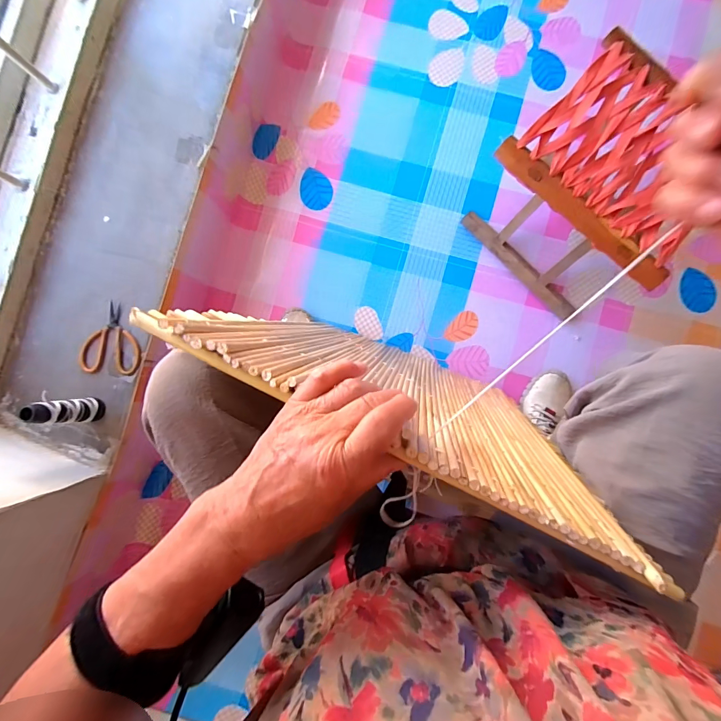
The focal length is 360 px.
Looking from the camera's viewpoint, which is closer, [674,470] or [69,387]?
[674,470]

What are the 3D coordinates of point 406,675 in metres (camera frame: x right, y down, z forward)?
(0.027, 0.177, 0.208)

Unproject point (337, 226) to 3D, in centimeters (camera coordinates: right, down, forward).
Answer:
(-4.3, -27.5, 73.6)

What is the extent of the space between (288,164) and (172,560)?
76.4cm

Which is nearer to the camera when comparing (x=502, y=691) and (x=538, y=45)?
(x=502, y=691)

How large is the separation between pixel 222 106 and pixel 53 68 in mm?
248

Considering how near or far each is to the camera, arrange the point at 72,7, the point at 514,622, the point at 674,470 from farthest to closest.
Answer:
1. the point at 72,7
2. the point at 674,470
3. the point at 514,622

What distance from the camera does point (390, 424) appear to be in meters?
0.212

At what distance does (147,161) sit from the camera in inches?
23.76

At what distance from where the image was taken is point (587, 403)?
402 millimetres

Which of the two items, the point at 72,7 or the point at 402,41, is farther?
the point at 402,41

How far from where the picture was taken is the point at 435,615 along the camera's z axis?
24.1 centimetres

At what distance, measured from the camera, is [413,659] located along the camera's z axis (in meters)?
0.216

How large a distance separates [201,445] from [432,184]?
660 mm

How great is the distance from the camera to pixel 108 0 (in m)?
0.589

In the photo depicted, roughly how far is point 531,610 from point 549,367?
0.556m

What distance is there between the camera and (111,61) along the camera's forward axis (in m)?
0.602

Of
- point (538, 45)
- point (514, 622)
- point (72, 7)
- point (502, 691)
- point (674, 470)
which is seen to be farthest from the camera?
point (538, 45)

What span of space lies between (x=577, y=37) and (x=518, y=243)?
1.371 ft

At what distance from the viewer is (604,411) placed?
363mm

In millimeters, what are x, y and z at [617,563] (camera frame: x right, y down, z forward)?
(169, 132, 234)

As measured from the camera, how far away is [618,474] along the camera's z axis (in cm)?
33.8

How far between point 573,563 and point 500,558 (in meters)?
0.070
